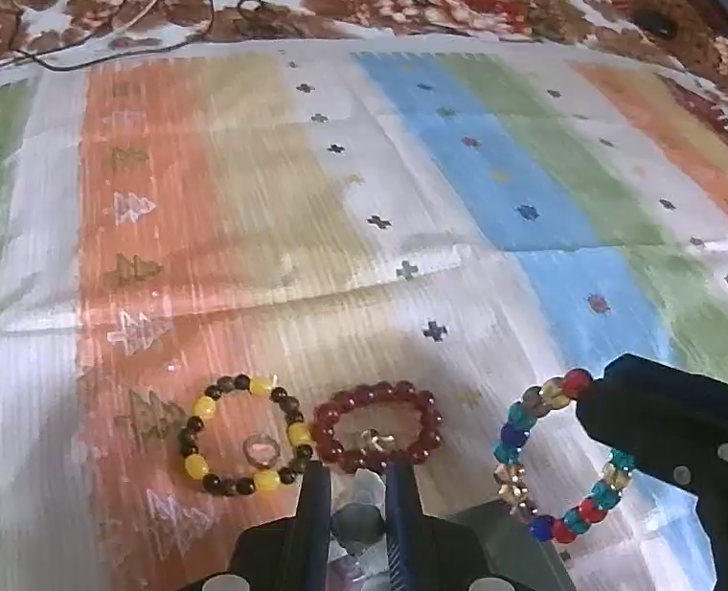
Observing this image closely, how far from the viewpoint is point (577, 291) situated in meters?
0.437

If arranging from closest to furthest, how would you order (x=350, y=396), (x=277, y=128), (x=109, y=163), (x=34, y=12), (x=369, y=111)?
(x=350, y=396) → (x=109, y=163) → (x=277, y=128) → (x=369, y=111) → (x=34, y=12)

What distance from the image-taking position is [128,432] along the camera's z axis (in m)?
0.306

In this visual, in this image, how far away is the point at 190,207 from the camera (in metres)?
0.448

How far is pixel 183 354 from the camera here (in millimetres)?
350

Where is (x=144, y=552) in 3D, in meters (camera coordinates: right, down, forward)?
(-0.109, 0.126, 0.258)

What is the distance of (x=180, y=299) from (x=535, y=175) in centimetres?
35.8

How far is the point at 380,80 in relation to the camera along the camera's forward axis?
64.6 cm

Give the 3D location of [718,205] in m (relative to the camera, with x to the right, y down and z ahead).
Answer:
(0.413, -0.111, 0.593)

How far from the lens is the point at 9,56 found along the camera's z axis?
606 mm

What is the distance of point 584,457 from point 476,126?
386mm

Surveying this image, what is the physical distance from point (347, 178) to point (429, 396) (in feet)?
0.736

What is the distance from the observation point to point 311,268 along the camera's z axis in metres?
0.417

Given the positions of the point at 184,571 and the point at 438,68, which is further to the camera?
the point at 438,68

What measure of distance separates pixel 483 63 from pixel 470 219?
0.358 m

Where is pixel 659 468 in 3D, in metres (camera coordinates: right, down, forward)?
(0.072, 0.041, 0.126)

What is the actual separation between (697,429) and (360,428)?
233 mm

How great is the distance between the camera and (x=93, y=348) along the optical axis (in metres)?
0.342

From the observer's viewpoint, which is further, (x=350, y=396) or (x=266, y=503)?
(x=350, y=396)

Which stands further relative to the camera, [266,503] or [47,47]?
[47,47]

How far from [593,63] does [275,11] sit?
18.95 inches

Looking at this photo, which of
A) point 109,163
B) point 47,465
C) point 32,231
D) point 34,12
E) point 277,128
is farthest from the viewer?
point 34,12

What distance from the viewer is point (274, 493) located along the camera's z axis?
0.300 meters
